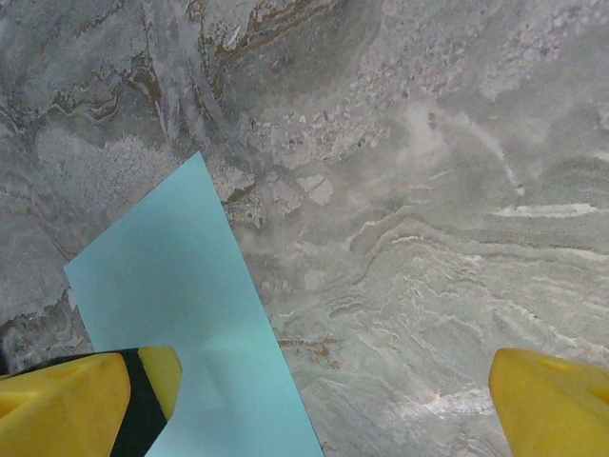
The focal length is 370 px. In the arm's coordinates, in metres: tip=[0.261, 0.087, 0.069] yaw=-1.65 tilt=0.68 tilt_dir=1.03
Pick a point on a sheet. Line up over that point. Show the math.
Sheet: at (181, 314)
Where the gripper would land: (397, 303)
Gap right in the picture ≈ -0.132 m
Gap up in the picture ≈ -0.033 m
Picture right, in the arm's axes = (cos(yaw), sin(yaw)) = (cos(-1.65), sin(-1.65)) = (-0.079, -0.997)
Picture up, in the arm's axes = (-sin(yaw), cos(yaw)) = (0.997, -0.079)
Move = gap right * picture right + gap up * picture up = -0.132 * (-0.079, -0.997) + (-0.033) * (0.997, -0.079) = (-0.022, 0.134) m
Goal = tip + move = (0.261, 0.087) + (-0.022, 0.134) = (0.239, 0.221) m
Distance to move = sqrt((-0.022)^2 + 0.134^2) = 0.136 m
Lined up to begin with (within 0.02 m)? 0.136 >= 0.02, so no
